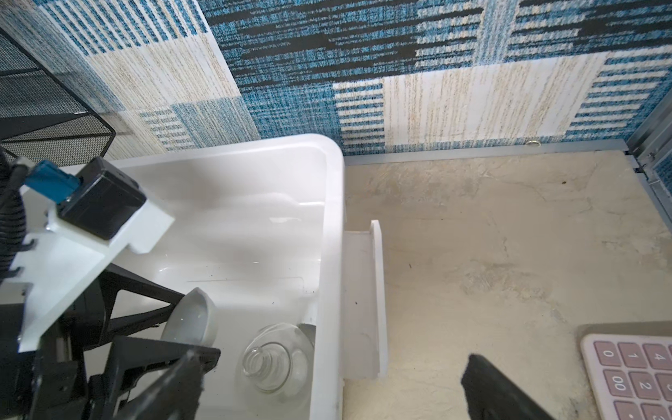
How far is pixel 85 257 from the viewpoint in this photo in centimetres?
14.2

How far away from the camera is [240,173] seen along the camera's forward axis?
0.244m

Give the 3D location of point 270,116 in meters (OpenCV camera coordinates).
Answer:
(-0.104, -0.139, 0.442)

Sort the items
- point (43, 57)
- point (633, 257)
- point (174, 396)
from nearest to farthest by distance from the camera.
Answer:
point (174, 396) < point (633, 257) < point (43, 57)

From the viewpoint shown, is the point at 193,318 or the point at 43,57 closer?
the point at 193,318

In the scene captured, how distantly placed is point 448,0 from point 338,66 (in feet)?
0.458

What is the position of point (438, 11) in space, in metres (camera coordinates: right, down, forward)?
(0.113, -0.204, 0.311)

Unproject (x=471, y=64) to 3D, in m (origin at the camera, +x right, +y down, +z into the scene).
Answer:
(0.168, -0.169, 0.348)

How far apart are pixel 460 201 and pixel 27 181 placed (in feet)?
1.289

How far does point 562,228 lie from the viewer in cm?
32.4

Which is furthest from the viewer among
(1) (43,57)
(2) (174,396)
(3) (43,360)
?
(1) (43,57)

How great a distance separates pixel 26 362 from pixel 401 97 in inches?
16.56

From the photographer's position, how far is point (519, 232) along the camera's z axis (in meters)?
0.331

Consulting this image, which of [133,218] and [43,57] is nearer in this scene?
[133,218]

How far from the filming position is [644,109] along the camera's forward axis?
36.4cm

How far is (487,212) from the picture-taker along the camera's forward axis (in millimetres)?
352

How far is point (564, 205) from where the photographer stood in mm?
339

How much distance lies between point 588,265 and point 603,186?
0.363 ft

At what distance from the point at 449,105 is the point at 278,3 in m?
0.251

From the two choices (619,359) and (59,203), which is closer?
(59,203)

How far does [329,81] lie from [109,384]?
370mm

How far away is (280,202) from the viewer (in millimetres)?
266

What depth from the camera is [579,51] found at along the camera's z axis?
12.71 inches
